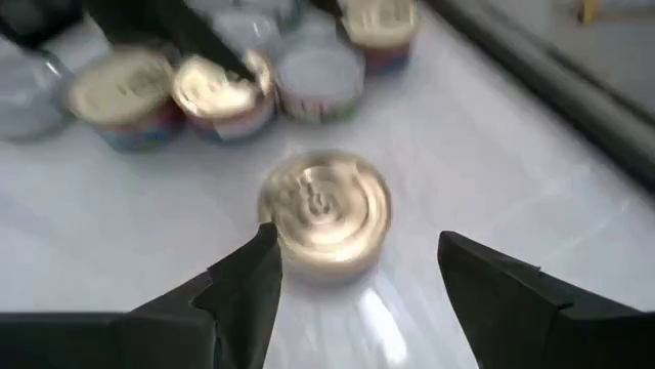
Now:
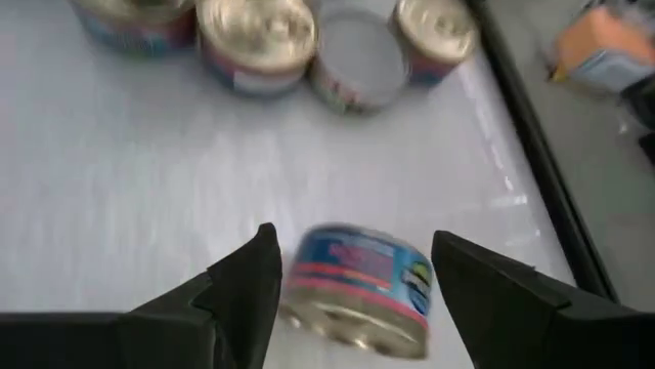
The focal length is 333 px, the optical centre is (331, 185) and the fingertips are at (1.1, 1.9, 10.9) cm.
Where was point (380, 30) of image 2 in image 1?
[329, 46]
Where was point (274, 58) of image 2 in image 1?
[240, 102]
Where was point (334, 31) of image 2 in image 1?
[288, 64]
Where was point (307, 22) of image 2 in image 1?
[260, 66]
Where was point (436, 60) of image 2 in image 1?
[390, 47]
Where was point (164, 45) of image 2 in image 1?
[162, 131]
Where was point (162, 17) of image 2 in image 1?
[145, 108]
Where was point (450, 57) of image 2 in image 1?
[402, 37]
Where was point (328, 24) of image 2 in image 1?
[281, 61]
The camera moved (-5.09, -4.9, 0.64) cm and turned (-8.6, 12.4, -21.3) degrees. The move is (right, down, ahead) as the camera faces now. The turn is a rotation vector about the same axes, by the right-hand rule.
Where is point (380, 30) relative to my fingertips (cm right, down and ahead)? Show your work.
In image 1: (329, 46)
Lens distortion: small
With the camera's turn undone = (329, 46) rotated by (8.6, -12.4, 21.3) degrees = (320, -22)
Shift in x = 320 - 380 = -60 px
Pixels from centre = 320 - 331 = -11 px
Depth = (focal length · move right - pixels from centre · move ahead) / shift = (333 · (-5.09) - (-11) · 0.64) / (-60) = (-1694.97 - (-7.04)) / (-60) = -1687.93 / (-60) = 28.1 cm
Right of the camera = (x - centre x) · depth / focal length = (380 - 331) · 28.1 / 333 = 4.1 cm
Down from the camera = (y - centre y) · depth / focal length = (30 - 185) · 28.1 / 333 = -13.1 cm
From the fingertips = (right, down, depth) - fingertips = (4.1, -13.1, 28.1) - (1.1, 1.9, 10.9) = (3.0, -15.0, 17.2) cm
Would closing now pinch that exact spot? no
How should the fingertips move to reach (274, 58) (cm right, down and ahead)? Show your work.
In image 1: (240, 102)
Lens distortion: small
With the camera's turn undone = (240, 102) rotated by (8.6, -12.4, 21.3) degrees = (203, -8)
Shift in x = 203 - 274 = -71 px
Pixels from centre = 203 - 331 = -128 px
Depth = (focal length · move right - pixels from centre · move ahead) / shift = (333 · (-5.09) - (-128) · 0.64) / (-71) = (-1694.97 - (-81.92)) / (-71) = -1613.05 / (-71) = 22.7 cm
Right of the camera = (x - centre x) · depth / focal length = (274 - 331) · 22.7 / 333 = -3.9 cm
Down from the camera = (y - centre y) · depth / focal length = (58 - 185) · 22.7 / 333 = -8.7 cm
From the fingertips = (right, down, depth) - fingertips = (-3.9, -8.7, 22.7) - (1.1, 1.9, 10.9) = (-5.0, -10.6, 11.8) cm
Would closing now pinch that exact spot? no
